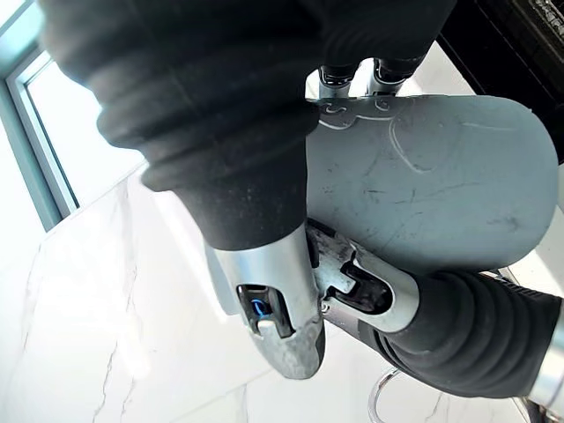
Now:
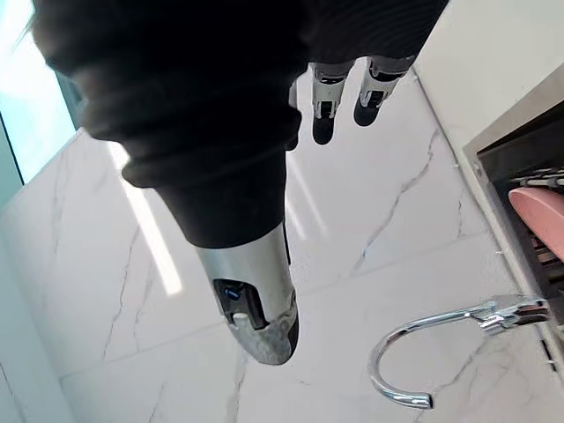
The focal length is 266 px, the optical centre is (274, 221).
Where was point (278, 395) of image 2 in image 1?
out of view
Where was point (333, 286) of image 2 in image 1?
hidden
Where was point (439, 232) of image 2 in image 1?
hidden
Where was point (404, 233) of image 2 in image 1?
hidden
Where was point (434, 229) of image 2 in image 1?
hidden
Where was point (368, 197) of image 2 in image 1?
hidden
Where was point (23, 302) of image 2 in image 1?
out of view
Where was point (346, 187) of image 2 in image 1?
hidden
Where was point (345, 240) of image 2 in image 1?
hidden
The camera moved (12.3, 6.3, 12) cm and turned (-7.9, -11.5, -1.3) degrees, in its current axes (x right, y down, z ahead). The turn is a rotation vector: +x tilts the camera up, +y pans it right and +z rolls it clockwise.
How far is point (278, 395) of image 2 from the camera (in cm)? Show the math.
Match in image 1: out of view, so can't triangulate
Depth ~ 60.7 cm
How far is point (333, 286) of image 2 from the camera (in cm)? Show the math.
Match in image 1: hidden, so can't triangulate
Depth ~ 55.3 cm
